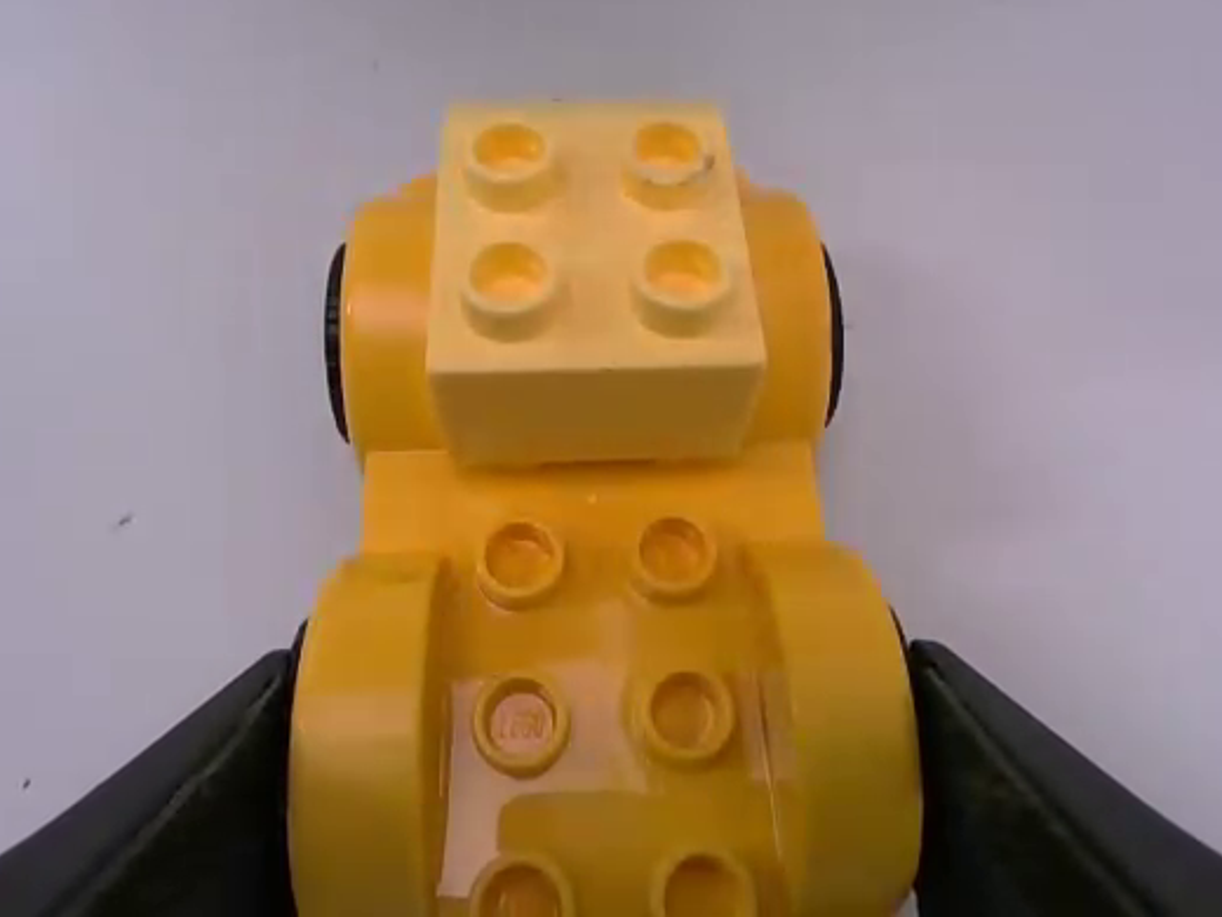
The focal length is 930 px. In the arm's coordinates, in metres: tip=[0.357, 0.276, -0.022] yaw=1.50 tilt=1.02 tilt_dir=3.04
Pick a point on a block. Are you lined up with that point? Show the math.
Block: pixel (591, 299)
Going straight down, the gripper lands at: (608, 701)
Offset right in the picture ≈ -0.002 m
Offset up in the picture ≈ 0.031 m
Picture right, in the arm's axes = (cos(yaw), sin(yaw)) = (cos(1.50), sin(1.50)) = (0.071, 0.997)
Picture up, in the arm's axes = (-sin(yaw), cos(yaw)) = (-0.997, 0.071)
Move = offset right × picture right + offset up × picture up = -0.002 × (0.071, 0.997) + 0.031 × (-0.997, 0.071) = (-0.031, 0.000) m
Target = tip + move = (0.357, 0.276) + (-0.031, 0.000) = (0.326, 0.276) m
Distance to move = √((-0.031)² + 0.000²) = 0.031 m
Lined up (within 0.02 m)? 0.031 ≥ 0.02, so no
